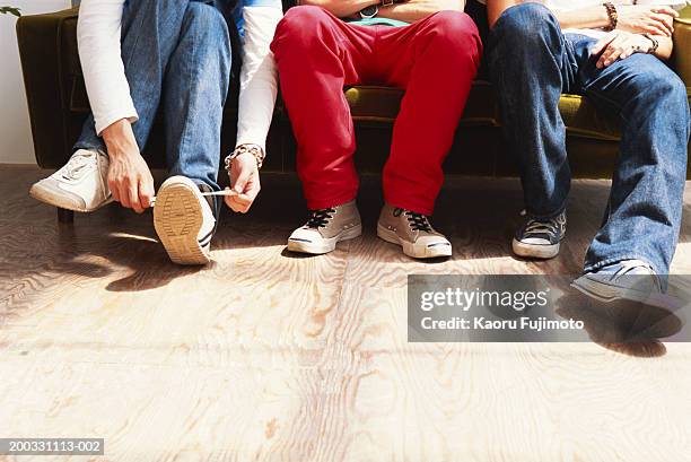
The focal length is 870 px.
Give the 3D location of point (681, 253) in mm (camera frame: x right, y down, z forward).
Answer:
(800, 54, 2074)

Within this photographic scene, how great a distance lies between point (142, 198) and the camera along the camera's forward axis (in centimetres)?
181

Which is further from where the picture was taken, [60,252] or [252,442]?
[60,252]

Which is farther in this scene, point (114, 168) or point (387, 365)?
point (114, 168)

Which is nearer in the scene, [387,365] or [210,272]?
[387,365]

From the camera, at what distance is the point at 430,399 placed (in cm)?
129

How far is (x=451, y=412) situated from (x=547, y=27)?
101 cm

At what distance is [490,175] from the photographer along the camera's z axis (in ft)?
7.32

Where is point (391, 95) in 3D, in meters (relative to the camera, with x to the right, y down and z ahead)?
(0.11, -0.33, 2.11)

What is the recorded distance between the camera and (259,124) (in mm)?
1942

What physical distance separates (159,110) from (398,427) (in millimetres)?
1113

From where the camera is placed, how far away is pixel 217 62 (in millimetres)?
1949

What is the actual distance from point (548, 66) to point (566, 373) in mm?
793

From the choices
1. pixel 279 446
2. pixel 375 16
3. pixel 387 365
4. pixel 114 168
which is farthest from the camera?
pixel 375 16

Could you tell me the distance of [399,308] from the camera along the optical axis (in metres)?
1.67

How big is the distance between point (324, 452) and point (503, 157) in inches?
49.4

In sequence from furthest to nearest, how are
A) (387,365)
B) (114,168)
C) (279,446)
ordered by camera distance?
(114,168)
(387,365)
(279,446)

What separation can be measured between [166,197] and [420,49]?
0.69 m

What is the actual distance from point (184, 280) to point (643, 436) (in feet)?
3.22

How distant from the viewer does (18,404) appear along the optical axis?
1.24 metres

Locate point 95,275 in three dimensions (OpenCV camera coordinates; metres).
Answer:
(-0.53, 0.09, 1.84)

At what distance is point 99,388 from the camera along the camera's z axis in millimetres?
1295

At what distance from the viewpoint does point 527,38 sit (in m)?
1.90
